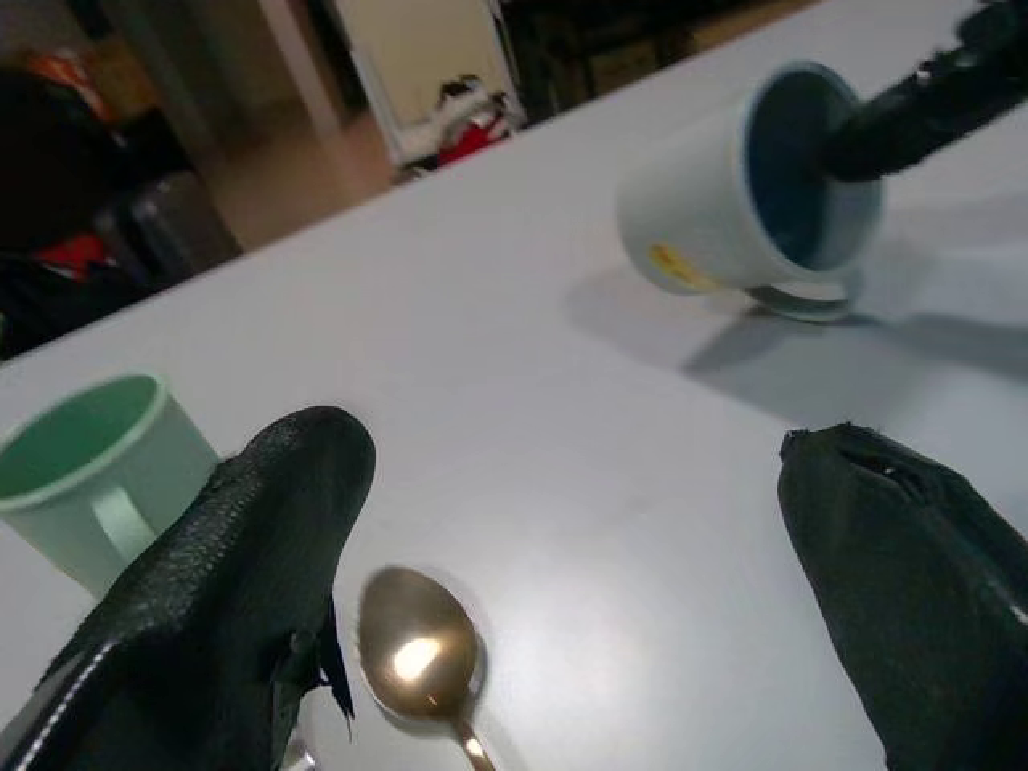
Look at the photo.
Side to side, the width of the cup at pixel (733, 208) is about 9.8 centimeters.
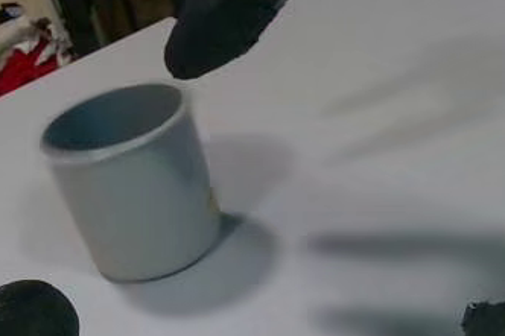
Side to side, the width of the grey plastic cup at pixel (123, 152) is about 7.1 centimeters.
